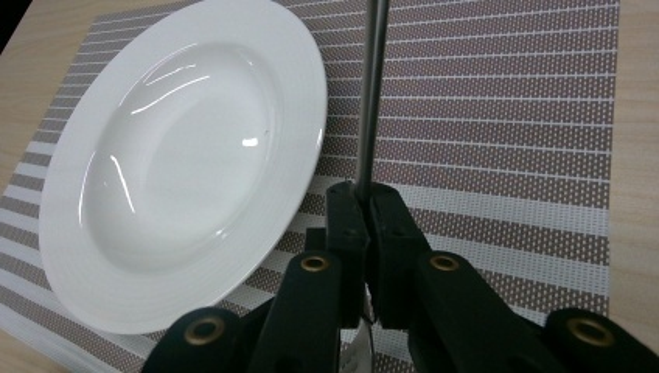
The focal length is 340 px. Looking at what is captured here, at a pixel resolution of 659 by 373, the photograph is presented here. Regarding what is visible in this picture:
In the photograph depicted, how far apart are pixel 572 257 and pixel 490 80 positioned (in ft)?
0.302

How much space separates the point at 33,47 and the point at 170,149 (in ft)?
1.066

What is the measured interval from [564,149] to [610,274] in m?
0.054

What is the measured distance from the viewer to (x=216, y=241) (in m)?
0.175

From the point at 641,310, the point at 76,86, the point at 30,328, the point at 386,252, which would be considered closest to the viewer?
the point at 386,252

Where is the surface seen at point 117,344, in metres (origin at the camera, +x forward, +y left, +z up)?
(0.207, 0.131, -0.098)

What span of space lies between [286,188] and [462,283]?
104 mm

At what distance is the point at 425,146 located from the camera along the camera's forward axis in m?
0.173

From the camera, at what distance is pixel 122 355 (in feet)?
0.665

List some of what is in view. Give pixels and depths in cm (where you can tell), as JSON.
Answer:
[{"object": "striped placemat", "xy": [498, 117], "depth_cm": 16.4}, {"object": "metal utensil", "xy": [370, 94]}]

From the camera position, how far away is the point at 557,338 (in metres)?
0.055

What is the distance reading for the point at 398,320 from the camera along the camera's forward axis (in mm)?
78

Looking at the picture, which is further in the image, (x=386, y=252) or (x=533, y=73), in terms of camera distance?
(x=533, y=73)

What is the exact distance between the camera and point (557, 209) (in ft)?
0.464

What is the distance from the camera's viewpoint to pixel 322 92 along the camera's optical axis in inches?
6.42

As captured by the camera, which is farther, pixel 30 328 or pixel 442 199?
pixel 30 328

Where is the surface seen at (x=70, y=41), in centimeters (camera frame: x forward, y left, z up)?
(36.8, 28.4, 15.9)

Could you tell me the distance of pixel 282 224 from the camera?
148 mm
